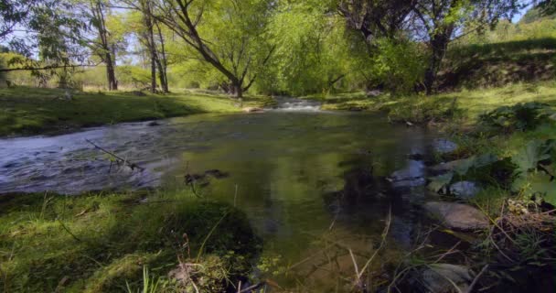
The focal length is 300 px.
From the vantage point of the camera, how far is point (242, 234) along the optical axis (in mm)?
3258

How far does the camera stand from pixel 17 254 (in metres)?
2.50

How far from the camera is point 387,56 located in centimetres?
1622

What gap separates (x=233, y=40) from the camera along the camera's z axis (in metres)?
27.3

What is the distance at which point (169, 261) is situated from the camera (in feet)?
8.28

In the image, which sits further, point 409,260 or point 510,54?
point 510,54

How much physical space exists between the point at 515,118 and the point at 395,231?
12.8 ft

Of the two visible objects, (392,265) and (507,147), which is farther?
(507,147)

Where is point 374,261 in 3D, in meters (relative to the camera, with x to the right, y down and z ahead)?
(0.92, 1.10, 2.89)

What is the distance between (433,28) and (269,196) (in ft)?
51.3

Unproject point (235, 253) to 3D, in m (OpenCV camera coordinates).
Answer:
(-0.41, 1.03, 2.93)

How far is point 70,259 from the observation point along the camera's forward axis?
247 cm

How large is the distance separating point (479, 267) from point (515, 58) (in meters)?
21.3

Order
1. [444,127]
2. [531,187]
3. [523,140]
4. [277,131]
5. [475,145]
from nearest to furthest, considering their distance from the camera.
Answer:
[531,187]
[523,140]
[475,145]
[444,127]
[277,131]

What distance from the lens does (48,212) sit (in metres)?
3.46

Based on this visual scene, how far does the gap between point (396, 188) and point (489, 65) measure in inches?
761

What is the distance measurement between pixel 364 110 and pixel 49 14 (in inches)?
624

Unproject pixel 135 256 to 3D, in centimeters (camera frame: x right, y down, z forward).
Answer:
(-117, 91, 249)

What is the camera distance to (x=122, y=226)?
2994 millimetres

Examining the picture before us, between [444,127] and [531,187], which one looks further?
[444,127]

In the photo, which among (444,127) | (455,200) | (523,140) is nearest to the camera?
(455,200)

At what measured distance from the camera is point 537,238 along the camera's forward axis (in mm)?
2811

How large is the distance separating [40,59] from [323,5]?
13.4 meters
